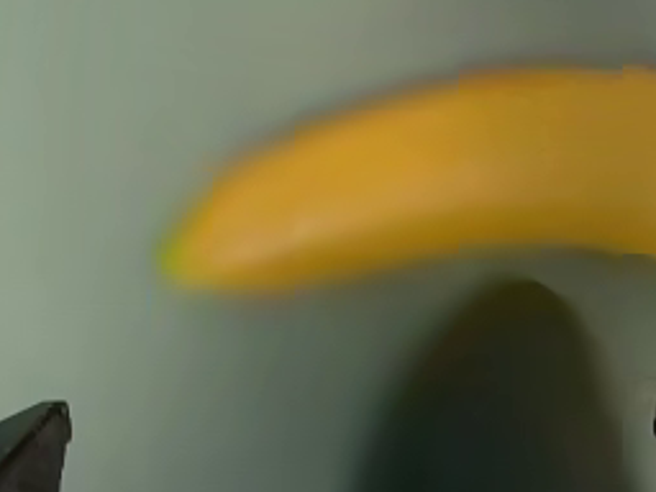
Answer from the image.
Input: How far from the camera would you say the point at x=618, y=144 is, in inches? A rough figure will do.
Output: 8 inches
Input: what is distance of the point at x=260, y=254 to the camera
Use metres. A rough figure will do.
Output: 0.21 metres
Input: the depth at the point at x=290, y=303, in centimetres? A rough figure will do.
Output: 22 centimetres
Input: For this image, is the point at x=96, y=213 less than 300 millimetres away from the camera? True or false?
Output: true
